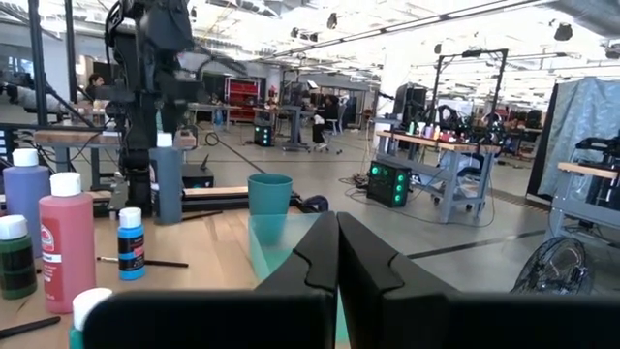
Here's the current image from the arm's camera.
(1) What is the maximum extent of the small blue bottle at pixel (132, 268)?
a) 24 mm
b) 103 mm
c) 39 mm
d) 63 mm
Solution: b
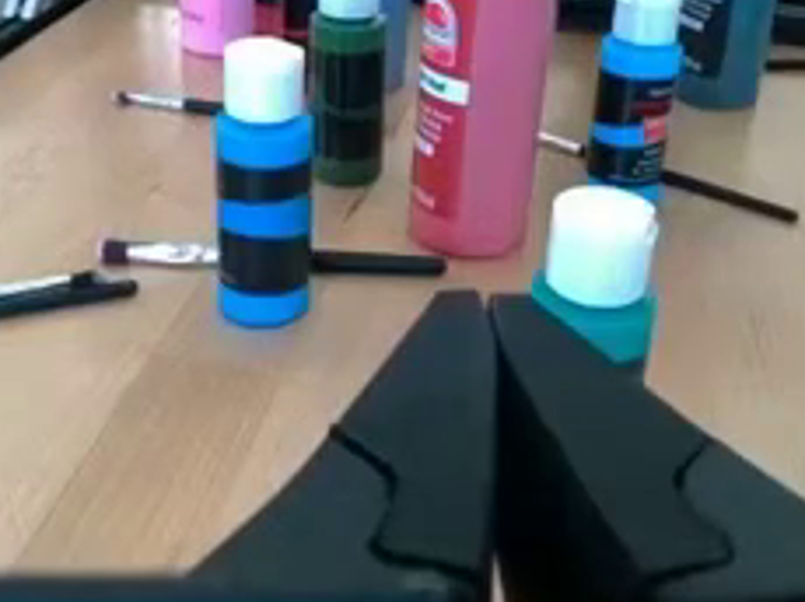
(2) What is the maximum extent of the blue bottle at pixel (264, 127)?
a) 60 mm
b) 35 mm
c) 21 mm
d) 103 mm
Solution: d
